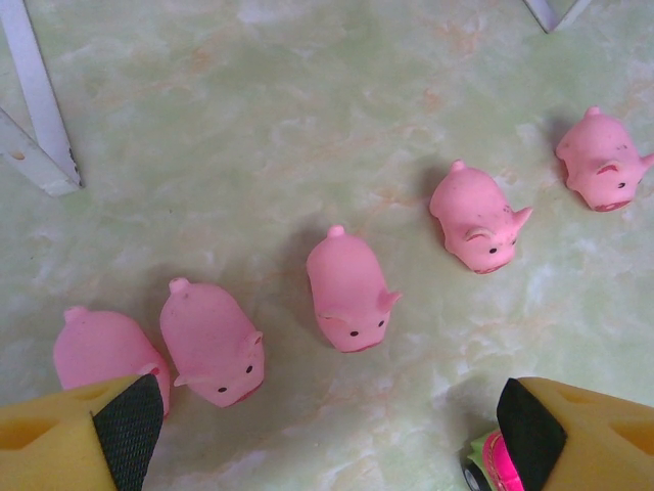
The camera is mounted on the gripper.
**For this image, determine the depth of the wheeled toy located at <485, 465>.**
14.3 centimetres.

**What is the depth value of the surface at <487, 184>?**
17.4 centimetres.

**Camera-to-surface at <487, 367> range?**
17.5 centimetres.

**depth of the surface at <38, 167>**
14.9 centimetres.

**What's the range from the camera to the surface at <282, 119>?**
19.9 centimetres.

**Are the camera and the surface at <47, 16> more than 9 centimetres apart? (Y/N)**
Y.

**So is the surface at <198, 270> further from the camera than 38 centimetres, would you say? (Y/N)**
N.

